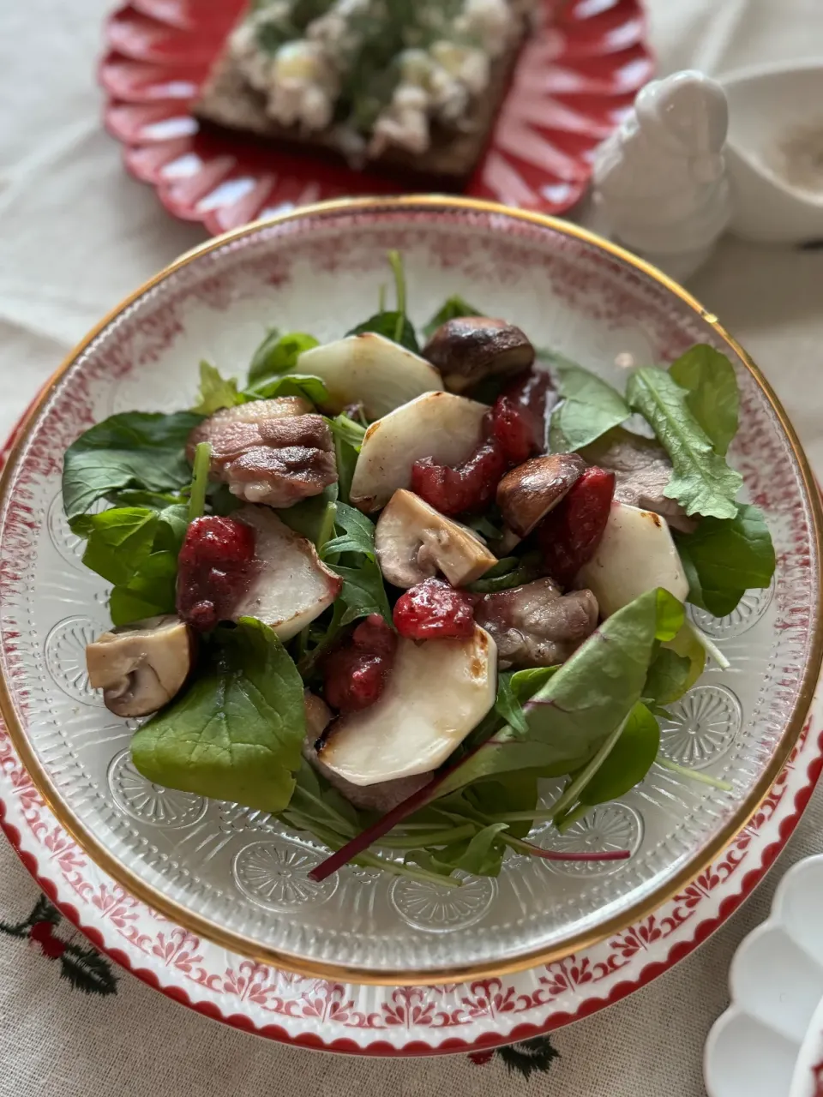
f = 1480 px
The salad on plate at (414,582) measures 7 inches across.
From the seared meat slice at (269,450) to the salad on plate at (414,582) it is 2 inches.
